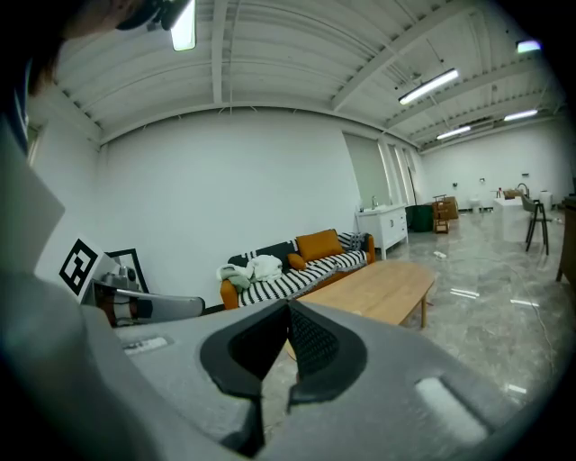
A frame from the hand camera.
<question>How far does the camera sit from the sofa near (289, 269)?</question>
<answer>146.1 cm.</answer>
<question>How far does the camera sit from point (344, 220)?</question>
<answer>212.9 cm.</answer>
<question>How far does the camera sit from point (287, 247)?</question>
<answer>170.9 cm.</answer>
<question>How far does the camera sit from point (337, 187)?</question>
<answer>209.3 cm.</answer>
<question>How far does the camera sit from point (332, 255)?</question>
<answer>157.0 cm.</answer>
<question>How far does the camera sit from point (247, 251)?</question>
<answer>160.4 cm.</answer>
